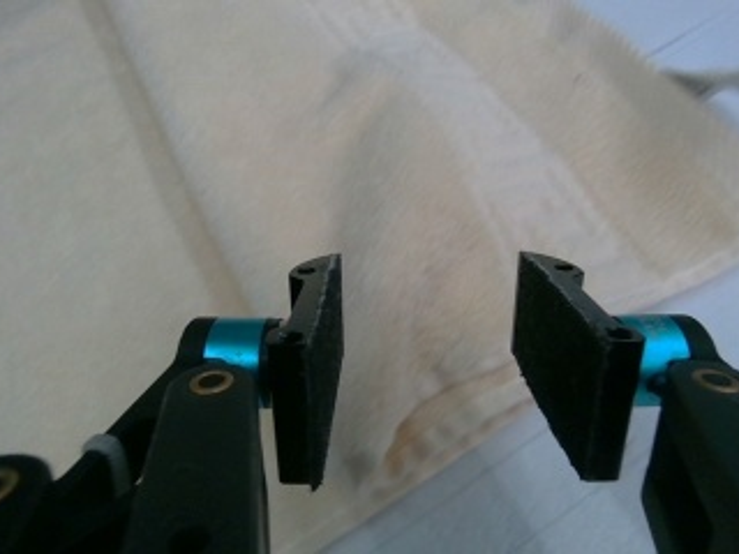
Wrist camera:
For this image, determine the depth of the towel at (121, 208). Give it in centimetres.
20.6 centimetres, roughly.
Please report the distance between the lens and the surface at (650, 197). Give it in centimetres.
17.2 centimetres.
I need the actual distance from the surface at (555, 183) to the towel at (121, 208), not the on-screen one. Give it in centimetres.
It's about 17.0 centimetres.
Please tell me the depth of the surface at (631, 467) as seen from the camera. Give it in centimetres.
The camera is 13.4 centimetres from the surface at (631, 467).
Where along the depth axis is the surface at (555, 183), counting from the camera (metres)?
0.180 metres.
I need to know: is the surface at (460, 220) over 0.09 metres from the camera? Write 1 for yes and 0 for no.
1
